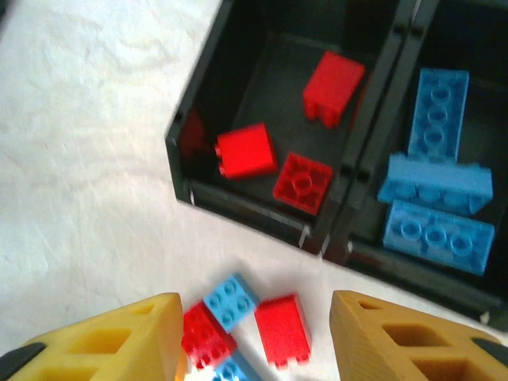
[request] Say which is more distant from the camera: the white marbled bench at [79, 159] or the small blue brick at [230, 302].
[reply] the white marbled bench
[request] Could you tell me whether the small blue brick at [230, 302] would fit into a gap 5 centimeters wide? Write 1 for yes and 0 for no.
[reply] 1
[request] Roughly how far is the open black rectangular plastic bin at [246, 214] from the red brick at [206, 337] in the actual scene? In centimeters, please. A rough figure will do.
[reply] 10 centimeters
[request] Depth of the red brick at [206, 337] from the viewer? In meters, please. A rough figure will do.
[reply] 0.24 meters
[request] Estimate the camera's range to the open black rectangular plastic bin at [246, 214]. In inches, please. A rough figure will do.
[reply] 9 inches
